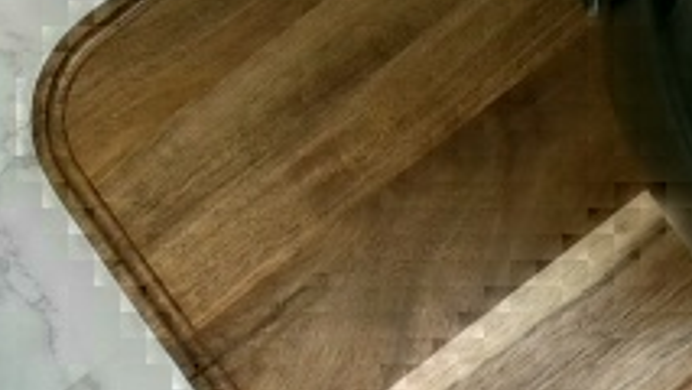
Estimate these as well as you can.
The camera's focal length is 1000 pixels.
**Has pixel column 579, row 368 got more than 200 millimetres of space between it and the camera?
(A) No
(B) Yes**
B

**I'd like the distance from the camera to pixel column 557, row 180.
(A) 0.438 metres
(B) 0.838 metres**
A

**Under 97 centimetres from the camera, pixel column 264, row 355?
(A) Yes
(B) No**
A

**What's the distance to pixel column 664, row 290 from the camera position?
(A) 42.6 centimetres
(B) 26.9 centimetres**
A

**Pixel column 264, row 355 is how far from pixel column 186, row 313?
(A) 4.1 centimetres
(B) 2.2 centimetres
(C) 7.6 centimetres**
A

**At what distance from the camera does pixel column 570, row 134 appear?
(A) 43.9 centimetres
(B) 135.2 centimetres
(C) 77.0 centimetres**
A

